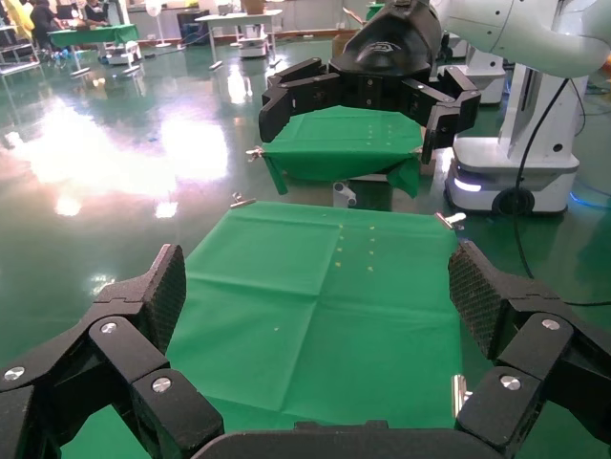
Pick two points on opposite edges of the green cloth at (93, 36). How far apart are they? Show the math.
True span ≈ 103.6 cm
Edges: (51, 39), (138, 33)
Span in the image = sqrt((138 - 51)^2 + (39 - 33)^2) = 87 px
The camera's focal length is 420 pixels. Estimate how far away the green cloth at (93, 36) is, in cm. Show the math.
Distance from the camera = focal length * true span / span in the image = 420 * 103.6 / 87 = 500.1 cm
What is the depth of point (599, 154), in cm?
207.5
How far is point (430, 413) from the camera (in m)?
0.615
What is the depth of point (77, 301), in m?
1.419
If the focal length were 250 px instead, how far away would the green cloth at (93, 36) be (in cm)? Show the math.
Distance from the camera = focal length * true span / span in the image = 250 * 103.6 / 87 = 297.7 cm
